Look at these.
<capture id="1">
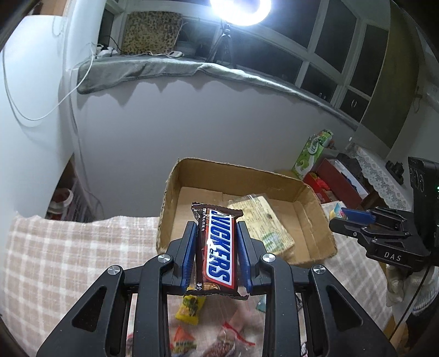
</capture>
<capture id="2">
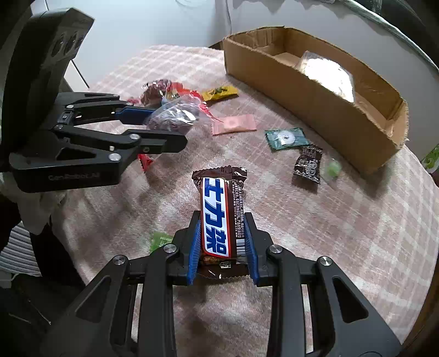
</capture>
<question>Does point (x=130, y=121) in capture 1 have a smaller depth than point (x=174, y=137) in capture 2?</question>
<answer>no</answer>
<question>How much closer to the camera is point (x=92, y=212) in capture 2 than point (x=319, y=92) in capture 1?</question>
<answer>1.288 m</answer>
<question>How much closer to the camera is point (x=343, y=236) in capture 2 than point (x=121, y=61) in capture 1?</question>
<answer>0.235 m</answer>
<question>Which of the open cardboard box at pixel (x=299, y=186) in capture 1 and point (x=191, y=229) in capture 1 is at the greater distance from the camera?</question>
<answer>the open cardboard box at pixel (x=299, y=186) in capture 1</answer>
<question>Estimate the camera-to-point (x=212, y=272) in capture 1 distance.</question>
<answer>0.085 m</answer>
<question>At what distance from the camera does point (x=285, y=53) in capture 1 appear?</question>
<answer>1.083 m</answer>
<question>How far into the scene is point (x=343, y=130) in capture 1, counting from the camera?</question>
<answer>0.835 m</answer>
